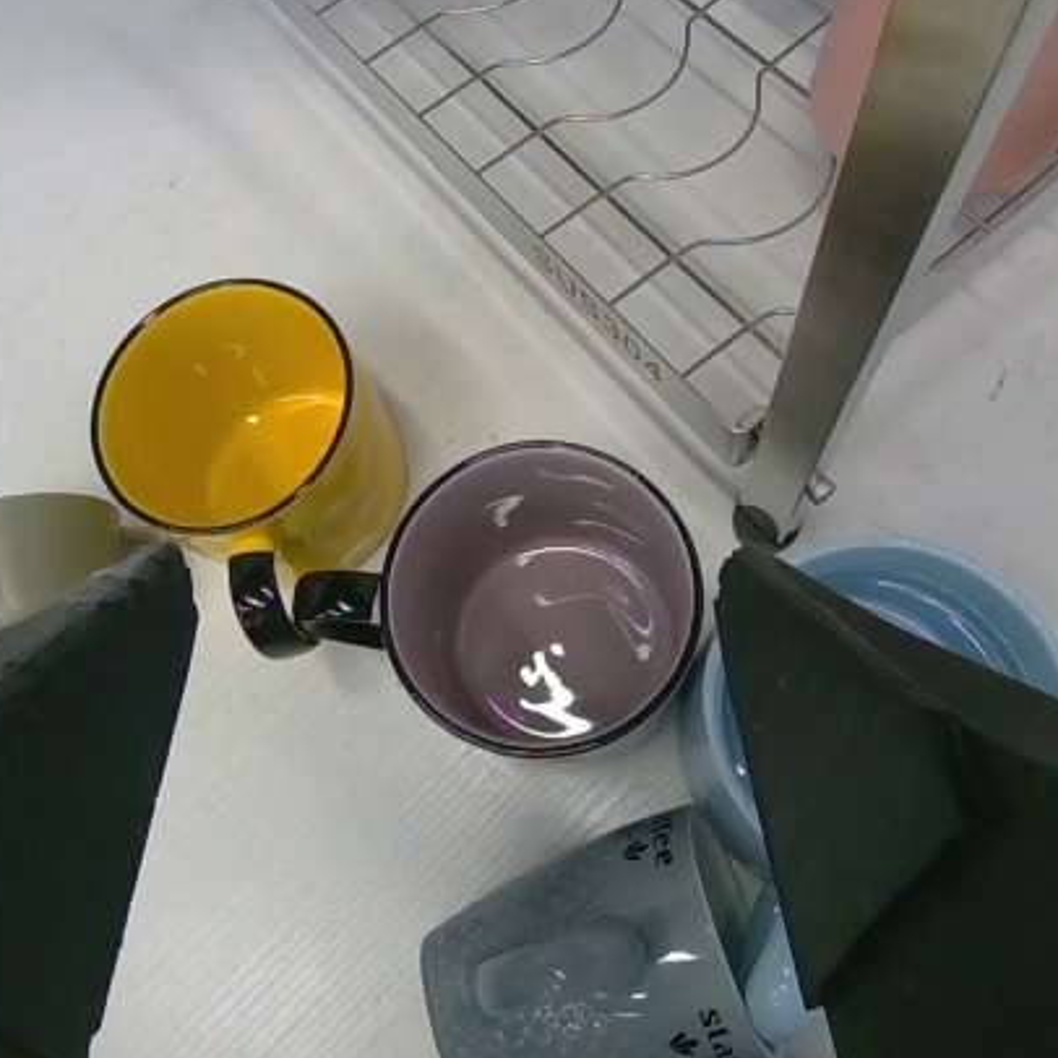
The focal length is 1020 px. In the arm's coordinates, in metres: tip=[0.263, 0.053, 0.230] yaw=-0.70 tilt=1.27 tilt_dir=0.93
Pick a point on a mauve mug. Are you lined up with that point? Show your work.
Mauve mug: pixel (532, 605)
Spot straight below the gripper: (577, 732)
Gap right in the picture ≈ -0.013 m
Gap up in the picture ≈ 0.042 m
Picture right, in the arm's axes = (cos(yaw), sin(yaw)) = (cos(-0.70), sin(-0.70)) = (0.765, -0.644)
Picture up, in the arm's axes = (-sin(yaw), cos(yaw)) = (0.644, 0.765)
Move = gap right × picture right + gap up × picture up = -0.013 × (0.765, -0.644) + 0.042 × (0.644, 0.765) = (0.017, 0.041) m
Target = tip + move = (0.263, 0.053) + (0.017, 0.041) = (0.280, 0.094) m
Distance to move = √(0.017² + 0.041²) = 0.044 m
Lined up (within 0.02 m)? 0.044 ≥ 0.02, so no
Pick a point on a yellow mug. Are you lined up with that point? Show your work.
Yellow mug: pixel (243, 436)
Spot straight below the gripper: (577, 732)
Gap right in the picture ≈ -0.128 m
Gap up in the picture ≈ 0.116 m
Picture right, in the arm's axes = (cos(yaw), sin(yaw)) = (cos(-0.70), sin(-0.70)) = (0.765, -0.644)
Picture up, in the arm's axes = (-sin(yaw), cos(yaw)) = (0.644, 0.765)
Move = gap right × picture right + gap up × picture up = -0.128 × (0.765, -0.644) + 0.116 × (0.644, 0.765) = (-0.023, 0.171) m
Target = tip + move = (0.263, 0.053) + (-0.023, 0.171) = (0.240, 0.224) m
Distance to move = √((-0.023)² + 0.171²) = 0.173 m
Lined up (within 0.02 m)? 0.173 ≥ 0.02, so no
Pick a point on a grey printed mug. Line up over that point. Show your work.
Grey printed mug: pixel (603, 962)
Spot straight below the gripper: (577, 732)
Gap right in the picture ≈ 0.009 m
Gap up in the picture ≈ -0.065 m
Picture right, in the arm's axes = (cos(yaw), sin(yaw)) = (cos(-0.70), sin(-0.70)) = (0.765, -0.644)
Picture up, in the arm's axes = (-sin(yaw), cos(yaw)) = (0.644, 0.765)
Move = gap right × picture right + gap up × picture up = 0.009 × (0.765, -0.644) + (-0.065) × (0.644, 0.765) = (-0.035, -0.056) m
Target = tip + move = (0.263, 0.053) + (-0.035, -0.056) = (0.228, -0.003) m
Distance to move = √((-0.035)² + (-0.056)²) = 0.066 m
Lined up already (within 0.02 m)? 0.066 ≥ 0.02, so no
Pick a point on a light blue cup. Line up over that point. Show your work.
Light blue cup: pixel (934, 592)
Spot straight below the gripper: (577, 732)
Gap right in the picture ≈ 0.102 m
Gap up in the picture ≈ 0.025 m
Picture right, in the arm's axes = (cos(yaw), sin(yaw)) = (cos(-0.70), sin(-0.70)) = (0.765, -0.644)
Picture up, in the arm's axes = (-sin(yaw), cos(yaw)) = (0.644, 0.765)
Move = gap right × picture right + gap up × picture up = 0.102 × (0.765, -0.644) + 0.025 × (0.644, 0.765) = (0.094, -0.047) m
Target = tip + move = (0.263, 0.053) + (0.094, -0.047) = (0.357, 0.006) m
Distance to move = √(0.094² + (-0.047)²) = 0.105 m
Lined up already (within 0.02 m)? 0.105 ≥ 0.02, so no
